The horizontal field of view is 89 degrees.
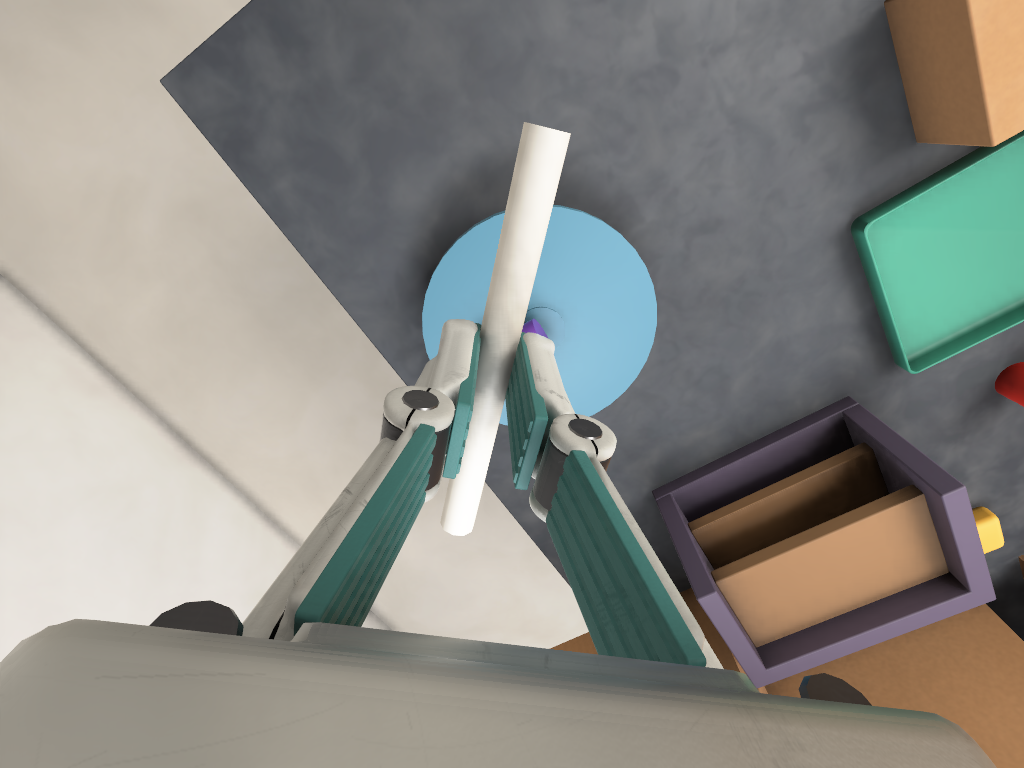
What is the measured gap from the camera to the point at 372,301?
1.667 feet

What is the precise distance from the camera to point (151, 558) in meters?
1.203

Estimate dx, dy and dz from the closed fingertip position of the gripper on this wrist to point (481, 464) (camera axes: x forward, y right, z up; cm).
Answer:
(2.1, -0.5, -3.2)

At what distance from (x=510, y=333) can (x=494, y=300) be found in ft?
0.039

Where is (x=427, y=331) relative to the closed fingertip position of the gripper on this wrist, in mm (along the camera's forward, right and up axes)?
(291, -69, 45)

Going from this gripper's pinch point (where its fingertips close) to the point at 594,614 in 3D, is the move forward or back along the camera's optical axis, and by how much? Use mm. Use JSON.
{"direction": "back", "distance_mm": 68}

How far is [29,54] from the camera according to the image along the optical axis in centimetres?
103.3

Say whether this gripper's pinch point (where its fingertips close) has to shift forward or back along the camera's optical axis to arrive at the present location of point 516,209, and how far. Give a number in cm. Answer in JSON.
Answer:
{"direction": "back", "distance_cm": 2.0}

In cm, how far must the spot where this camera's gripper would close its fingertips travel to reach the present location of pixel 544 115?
35.1

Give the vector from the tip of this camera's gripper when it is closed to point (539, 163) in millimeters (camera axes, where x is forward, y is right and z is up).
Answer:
(-26, 14, 60)

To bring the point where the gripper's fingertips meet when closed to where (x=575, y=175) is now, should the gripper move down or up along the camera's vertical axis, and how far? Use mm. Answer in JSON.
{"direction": "up", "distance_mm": 184}

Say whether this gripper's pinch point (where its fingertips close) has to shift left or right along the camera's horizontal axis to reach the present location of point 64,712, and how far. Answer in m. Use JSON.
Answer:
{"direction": "left", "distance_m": 0.028}

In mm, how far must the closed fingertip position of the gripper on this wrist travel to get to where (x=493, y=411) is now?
16

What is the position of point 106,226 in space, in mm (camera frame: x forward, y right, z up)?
(1184, -925, 359)

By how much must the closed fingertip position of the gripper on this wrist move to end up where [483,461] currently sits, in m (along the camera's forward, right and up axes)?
(0.021, -0.004, -0.031)

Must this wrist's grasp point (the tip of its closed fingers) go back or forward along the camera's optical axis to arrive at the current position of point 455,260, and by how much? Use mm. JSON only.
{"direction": "forward", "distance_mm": 263}

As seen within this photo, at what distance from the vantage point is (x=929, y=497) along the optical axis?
45.7 centimetres

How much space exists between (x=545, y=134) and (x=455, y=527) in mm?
144

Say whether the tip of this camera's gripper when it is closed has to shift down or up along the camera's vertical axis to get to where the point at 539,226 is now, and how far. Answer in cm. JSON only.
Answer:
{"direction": "up", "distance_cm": 4.5}
